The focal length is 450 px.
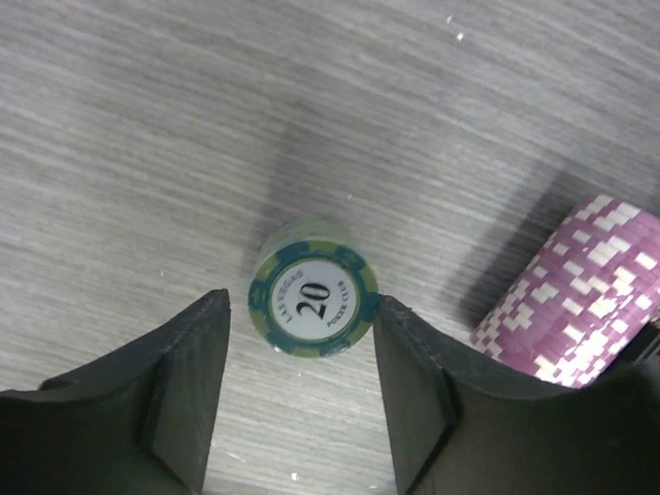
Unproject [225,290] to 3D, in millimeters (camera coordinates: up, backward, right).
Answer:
(-15, -156, -37)

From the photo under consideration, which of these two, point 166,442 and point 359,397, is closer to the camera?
point 166,442

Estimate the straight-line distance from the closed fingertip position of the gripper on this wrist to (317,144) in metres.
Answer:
0.06

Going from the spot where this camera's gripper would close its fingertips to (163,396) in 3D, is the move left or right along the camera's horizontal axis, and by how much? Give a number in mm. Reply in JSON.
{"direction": "left", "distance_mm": 20}

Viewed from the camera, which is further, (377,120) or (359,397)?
(359,397)

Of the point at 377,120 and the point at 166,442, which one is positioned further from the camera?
the point at 377,120

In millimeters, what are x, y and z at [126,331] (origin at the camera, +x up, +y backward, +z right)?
(-32, -167, -78)

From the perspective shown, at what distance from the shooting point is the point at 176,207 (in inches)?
6.13

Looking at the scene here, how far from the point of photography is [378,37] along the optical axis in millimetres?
148

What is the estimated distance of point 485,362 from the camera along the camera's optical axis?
0.09 m

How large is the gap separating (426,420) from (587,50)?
0.14 m

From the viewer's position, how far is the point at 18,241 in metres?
0.15

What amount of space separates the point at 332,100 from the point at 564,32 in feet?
0.27

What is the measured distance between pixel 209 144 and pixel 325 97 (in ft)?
0.14

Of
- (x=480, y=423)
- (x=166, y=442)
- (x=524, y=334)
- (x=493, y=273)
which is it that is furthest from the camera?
(x=493, y=273)

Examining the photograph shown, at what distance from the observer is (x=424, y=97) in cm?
15.5

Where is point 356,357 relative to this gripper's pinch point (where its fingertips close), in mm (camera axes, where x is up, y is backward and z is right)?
(-26, -33, 21)

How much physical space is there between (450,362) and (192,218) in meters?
0.11

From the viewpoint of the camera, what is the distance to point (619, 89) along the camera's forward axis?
16.2 cm

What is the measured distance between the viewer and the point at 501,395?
66 mm

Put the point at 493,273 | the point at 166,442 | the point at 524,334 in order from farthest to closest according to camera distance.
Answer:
1. the point at 493,273
2. the point at 524,334
3. the point at 166,442

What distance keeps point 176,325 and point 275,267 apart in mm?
35

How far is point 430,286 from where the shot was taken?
0.18 metres

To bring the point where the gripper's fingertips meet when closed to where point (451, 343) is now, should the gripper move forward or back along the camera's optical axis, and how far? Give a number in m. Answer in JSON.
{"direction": "back", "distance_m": 0.048}

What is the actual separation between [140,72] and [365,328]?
110mm

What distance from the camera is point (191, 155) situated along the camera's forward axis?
15.1cm

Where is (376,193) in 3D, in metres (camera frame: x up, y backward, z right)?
(0.020, -0.163, 0.017)
